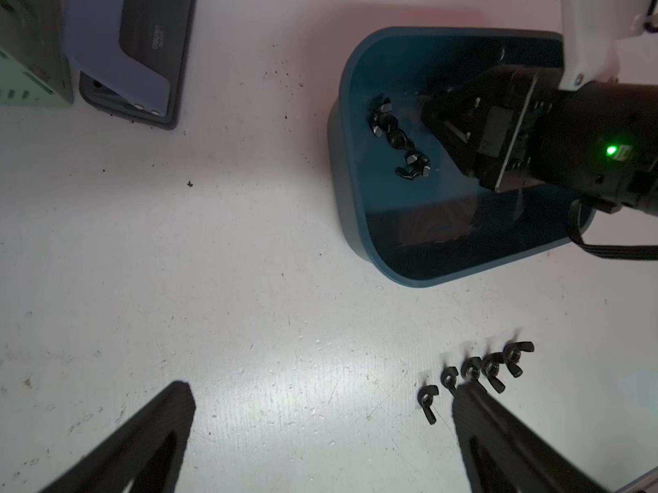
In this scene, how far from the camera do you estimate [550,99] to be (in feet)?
0.56

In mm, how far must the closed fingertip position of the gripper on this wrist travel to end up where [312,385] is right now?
157

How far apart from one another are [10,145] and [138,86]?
0.302 ft

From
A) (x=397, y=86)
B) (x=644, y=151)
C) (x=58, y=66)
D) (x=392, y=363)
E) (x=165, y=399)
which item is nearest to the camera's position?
(x=165, y=399)

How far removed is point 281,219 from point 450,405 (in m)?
0.25

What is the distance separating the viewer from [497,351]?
1.016 ft

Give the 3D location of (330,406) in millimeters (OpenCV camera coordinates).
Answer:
(1, 132, 245)

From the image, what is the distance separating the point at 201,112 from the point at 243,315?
14.8 centimetres

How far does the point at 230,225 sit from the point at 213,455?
168 millimetres

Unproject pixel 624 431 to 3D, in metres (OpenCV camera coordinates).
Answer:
(0.407, 0.239, 0.395)

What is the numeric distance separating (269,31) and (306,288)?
0.646ft

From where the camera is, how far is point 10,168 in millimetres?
166

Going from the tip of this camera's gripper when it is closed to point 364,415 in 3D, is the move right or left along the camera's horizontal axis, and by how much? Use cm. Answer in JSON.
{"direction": "right", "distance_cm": 3.5}

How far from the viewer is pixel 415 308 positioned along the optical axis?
0.27 metres

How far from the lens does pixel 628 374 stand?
395 millimetres

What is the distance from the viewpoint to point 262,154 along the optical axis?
0.715ft

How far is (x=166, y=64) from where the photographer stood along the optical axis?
0.18 m

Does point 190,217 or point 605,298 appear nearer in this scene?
point 190,217

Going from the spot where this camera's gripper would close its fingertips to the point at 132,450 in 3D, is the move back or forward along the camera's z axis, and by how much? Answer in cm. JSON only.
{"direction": "back", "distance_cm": 2.8}

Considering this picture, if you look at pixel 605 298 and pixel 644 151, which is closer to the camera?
pixel 644 151

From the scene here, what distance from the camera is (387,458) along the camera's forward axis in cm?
26.7

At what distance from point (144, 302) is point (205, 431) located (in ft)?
0.34

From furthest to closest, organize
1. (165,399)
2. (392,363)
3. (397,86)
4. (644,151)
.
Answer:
(392,363) → (397,86) → (644,151) → (165,399)

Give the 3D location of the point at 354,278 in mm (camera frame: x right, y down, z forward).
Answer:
(22, 27, 249)

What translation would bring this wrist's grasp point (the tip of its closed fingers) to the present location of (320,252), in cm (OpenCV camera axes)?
(-0.5, -4.5, 14.1)

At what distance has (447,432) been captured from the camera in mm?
290

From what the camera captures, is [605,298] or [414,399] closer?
[414,399]
